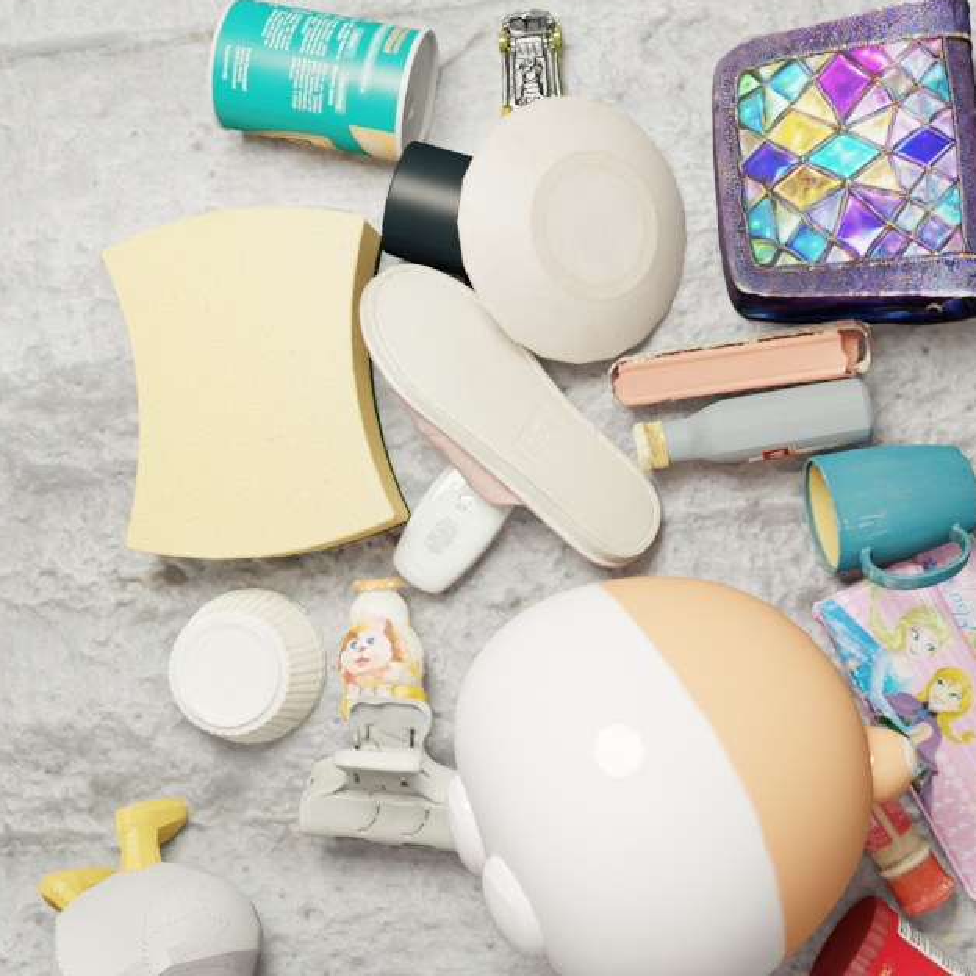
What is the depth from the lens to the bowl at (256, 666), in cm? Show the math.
Edge pixels: (168, 666), (325, 666)
True size across the line of sight ≈ 11.4 cm
Size in the image = 325 − 168 = 157 px
Focal length ≈ 1440 px
Depth = focal length × true size ÷ size in the image = 1440 × 11.4 ÷ 157 = 104.6 cm
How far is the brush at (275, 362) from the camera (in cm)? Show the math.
Edge pixels: (251, 208), (251, 560)
True size across the line of sight ≈ 25.8 cm
Size in the image = 560 − 208 = 352 px
Depth = focal length × true size ÷ size in the image = 1440 × 25.8 ÷ 352 = 105.5 cm
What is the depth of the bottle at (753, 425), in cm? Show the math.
Edge pixels: (636, 447), (872, 405)
True size across the line of sight ≈ 16.9 cm
Size in the image = √((872 − 636)² + (447 − 405)²) = 240 px
Depth = focal length × true size ÷ size in the image = 1440 × 16.9 ÷ 240 = 101.4 cm
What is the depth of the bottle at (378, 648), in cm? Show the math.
Edge pixels: (377, 578), (386, 702)
True size across the line of sight ≈ 8.9 cm
Size in the image = √((386 − 377)² + (702 − 578)²) = 124 px
Depth = focal length × true size ÷ size in the image = 1440 × 8.9 ÷ 124 = 103.4 cm
